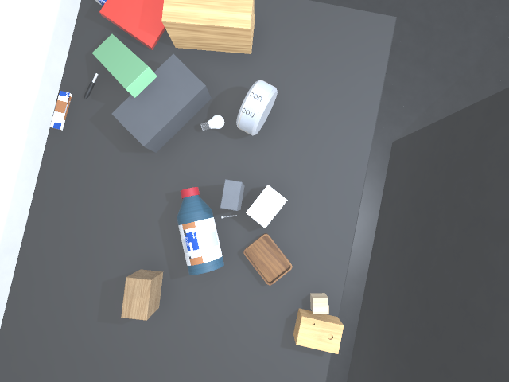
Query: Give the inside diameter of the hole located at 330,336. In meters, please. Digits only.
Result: 0.009
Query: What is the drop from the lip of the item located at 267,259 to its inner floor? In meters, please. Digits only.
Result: 0.013
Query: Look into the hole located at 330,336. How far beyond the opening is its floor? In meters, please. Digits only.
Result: 0.004
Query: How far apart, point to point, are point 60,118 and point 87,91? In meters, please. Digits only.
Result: 0.070
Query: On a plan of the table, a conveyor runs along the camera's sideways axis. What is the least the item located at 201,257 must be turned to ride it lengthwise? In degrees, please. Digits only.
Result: 77
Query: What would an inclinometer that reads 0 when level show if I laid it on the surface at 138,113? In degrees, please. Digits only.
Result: 0
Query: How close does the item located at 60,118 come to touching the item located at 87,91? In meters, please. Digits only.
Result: 0.025
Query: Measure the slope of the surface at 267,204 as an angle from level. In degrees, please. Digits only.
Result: 0
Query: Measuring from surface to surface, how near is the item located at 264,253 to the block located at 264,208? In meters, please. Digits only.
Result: 0.011
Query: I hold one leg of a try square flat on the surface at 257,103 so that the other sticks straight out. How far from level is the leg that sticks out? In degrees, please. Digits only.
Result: 82
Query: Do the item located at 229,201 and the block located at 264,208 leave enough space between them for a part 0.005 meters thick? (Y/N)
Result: Y
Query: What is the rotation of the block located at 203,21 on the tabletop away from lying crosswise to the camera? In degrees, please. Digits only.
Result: 5
